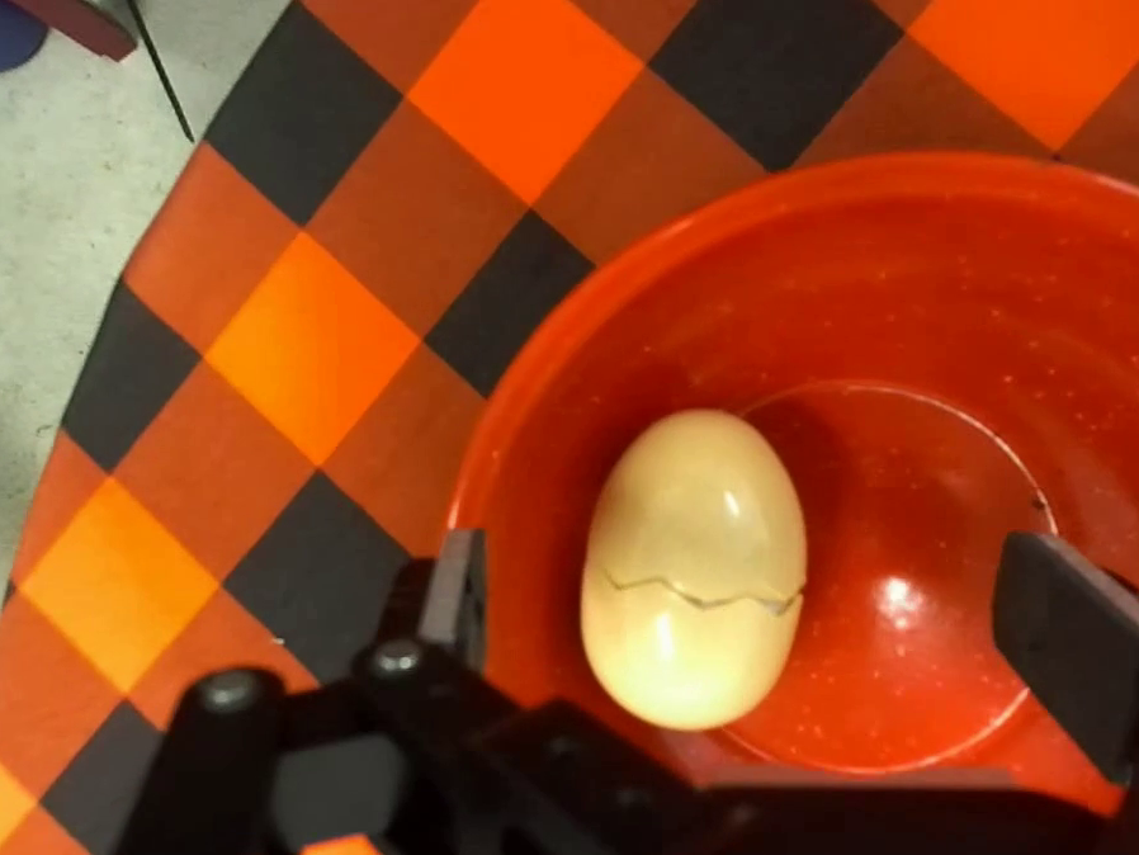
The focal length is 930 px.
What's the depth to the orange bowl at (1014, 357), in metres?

Approximately 0.184 m.

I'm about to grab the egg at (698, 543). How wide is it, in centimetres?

Maybe 4.1 cm.

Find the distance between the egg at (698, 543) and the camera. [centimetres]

16.9 cm from the camera.

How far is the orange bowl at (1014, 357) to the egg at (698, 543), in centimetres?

Estimated: 7.5 cm.

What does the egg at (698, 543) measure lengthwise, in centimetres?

Best guess, 6.1 cm.

